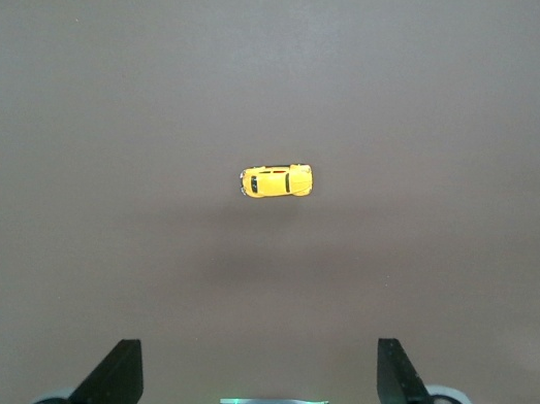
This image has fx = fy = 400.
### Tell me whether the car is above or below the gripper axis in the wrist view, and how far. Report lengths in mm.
up: 41

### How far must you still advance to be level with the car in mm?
436

